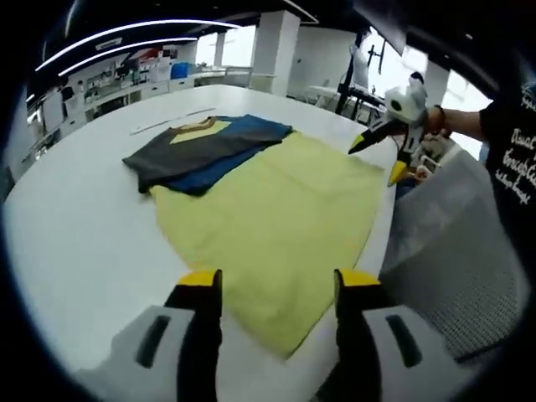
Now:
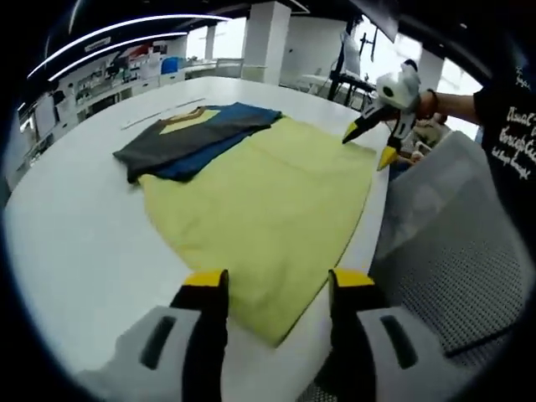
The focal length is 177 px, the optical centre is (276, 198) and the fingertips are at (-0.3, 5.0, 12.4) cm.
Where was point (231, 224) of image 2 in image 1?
[244, 240]
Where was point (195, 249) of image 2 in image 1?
[209, 265]
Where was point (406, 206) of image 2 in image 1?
[411, 222]
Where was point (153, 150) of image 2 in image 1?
[164, 160]
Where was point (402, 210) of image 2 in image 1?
[407, 225]
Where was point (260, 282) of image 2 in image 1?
[271, 297]
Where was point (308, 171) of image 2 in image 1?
[319, 189]
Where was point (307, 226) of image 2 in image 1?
[318, 244]
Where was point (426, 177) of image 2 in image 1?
[433, 195]
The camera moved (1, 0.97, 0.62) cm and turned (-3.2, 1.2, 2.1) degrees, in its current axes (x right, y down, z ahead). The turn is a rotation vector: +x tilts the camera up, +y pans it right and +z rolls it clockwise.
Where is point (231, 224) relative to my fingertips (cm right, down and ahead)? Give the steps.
In image 1: (244, 240)
Lens distortion: small
With the camera's turn undone = (244, 240) rotated by (3.2, -1.2, -2.1) degrees = (242, 231)
Shift in x = 242 - 231 = 11 px
Pixels from centre = 242 - 276 = -34 px
Depth = (focal length * move right - pixels from centre * move ahead) / shift = (177 * 1 - (-34) * 0.62) / 11 = (177 - (-21.08)) / 11 = 198.08 / 11 = 18.0 cm
Right of the camera = (x - centre x) * depth / focal length = (231 - 276) * 18.0 / 177 = -4.6 cm
Down from the camera = (y - centre y) * depth / focal length = (224 - 198) * 18.0 / 177 = 2.6 cm
From the fingertips = (right, down, depth) - fingertips = (-4.6, 2.6, 18.0) - (-0.3, 5.0, 12.4) = (-4.3, -2.4, 5.6) cm
Between the fingers? no
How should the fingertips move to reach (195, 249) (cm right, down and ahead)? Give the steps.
In image 1: (209, 265)
Lens distortion: too large to triangulate
Depth by eye: about 14.7 cm
Right of the camera: about -7.4 cm
Down from the camera: about 4.8 cm
From the fingertips = (right, down, depth) - fingertips = (-7.4, 4.8, 14.7) - (-0.3, 5.0, 12.4) = (-7.1, -0.2, 2.3) cm
Between the fingers? no
